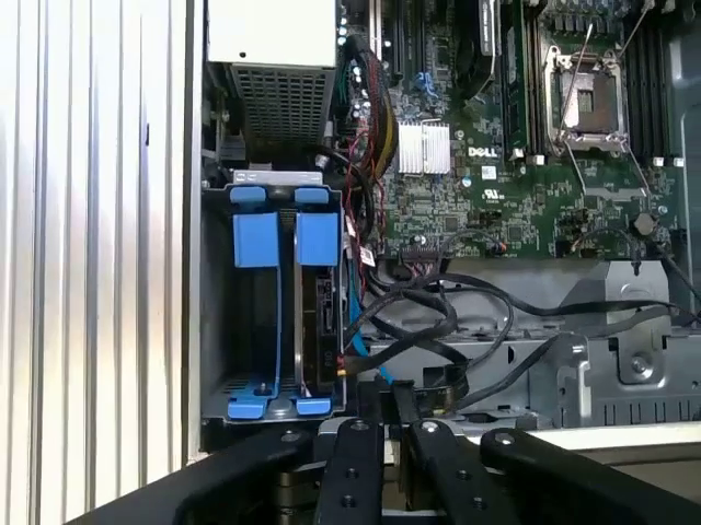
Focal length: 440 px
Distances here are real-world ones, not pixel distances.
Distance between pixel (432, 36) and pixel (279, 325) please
Best guess: 0.289 metres.
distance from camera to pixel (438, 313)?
Somewhere near 0.373 metres.
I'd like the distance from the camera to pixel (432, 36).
Depth: 0.374 metres.
